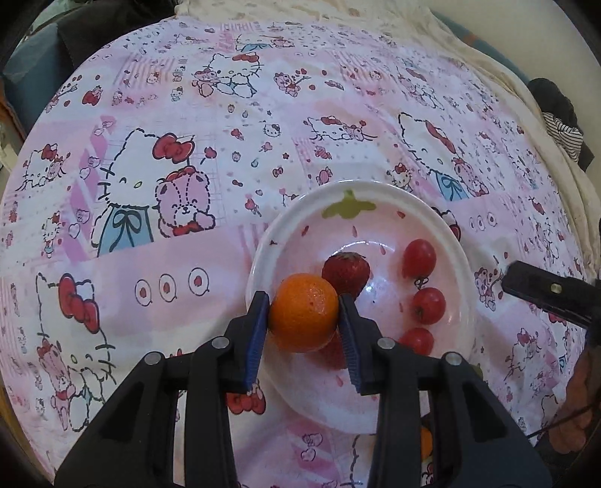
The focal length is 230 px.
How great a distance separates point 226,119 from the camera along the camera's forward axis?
20.0cm

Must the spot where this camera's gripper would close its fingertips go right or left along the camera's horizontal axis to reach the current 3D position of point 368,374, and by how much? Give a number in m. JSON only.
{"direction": "right", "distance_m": 0.022}

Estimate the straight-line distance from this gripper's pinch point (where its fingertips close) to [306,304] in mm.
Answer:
27

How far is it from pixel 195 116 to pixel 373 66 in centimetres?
31.0

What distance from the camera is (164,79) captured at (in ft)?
0.661

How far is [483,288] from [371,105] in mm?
263

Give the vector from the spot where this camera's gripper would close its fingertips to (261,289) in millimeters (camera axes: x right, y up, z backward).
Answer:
(-25, 5, -11)

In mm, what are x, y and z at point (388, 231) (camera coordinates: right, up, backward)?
(79, 8, -199)

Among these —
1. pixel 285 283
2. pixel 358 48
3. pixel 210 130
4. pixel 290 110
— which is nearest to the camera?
pixel 285 283

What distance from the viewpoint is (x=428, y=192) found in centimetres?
19.7

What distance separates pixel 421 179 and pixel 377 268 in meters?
0.100

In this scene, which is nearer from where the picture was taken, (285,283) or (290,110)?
(285,283)

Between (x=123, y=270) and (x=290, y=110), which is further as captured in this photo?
(x=290, y=110)

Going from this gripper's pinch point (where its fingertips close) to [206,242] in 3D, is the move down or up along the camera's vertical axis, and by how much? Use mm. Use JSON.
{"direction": "up", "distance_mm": 34}

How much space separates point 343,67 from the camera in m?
0.288

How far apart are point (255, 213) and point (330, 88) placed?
0.726 feet

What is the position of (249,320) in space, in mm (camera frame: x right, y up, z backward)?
(-22, -34, -93)

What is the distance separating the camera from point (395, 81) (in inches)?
11.68

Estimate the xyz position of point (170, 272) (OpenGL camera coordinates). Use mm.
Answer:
(-88, -21, -136)

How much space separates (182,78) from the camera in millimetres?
211

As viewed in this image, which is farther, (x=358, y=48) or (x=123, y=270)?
(x=358, y=48)

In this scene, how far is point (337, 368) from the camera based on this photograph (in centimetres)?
14.7

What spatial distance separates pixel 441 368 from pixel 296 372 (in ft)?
0.316

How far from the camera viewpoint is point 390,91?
279 mm

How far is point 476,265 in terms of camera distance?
0.198 m

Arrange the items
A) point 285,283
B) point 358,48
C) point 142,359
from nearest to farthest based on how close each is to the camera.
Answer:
1. point 142,359
2. point 285,283
3. point 358,48

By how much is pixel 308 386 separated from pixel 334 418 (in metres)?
0.029
